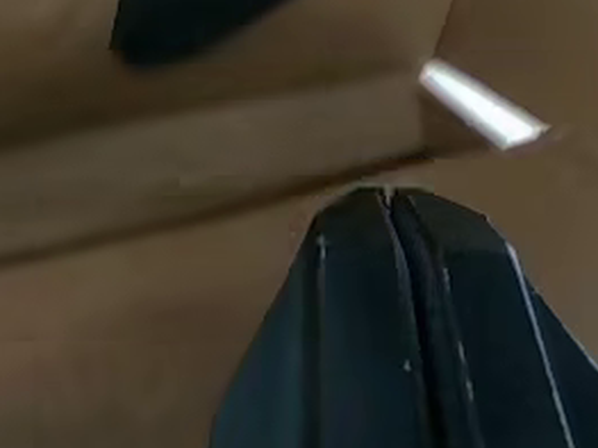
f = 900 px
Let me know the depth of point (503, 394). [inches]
Around 2.5in.
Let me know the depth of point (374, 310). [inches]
Around 2.7in.
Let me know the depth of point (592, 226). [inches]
Around 6.5in.
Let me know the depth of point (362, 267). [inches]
Around 2.9in.
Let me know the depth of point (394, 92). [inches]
Around 7.8in.
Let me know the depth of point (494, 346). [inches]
Around 2.6in.
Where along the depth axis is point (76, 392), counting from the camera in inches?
Looks like 4.2in.
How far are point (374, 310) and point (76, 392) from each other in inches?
Around 2.0in.
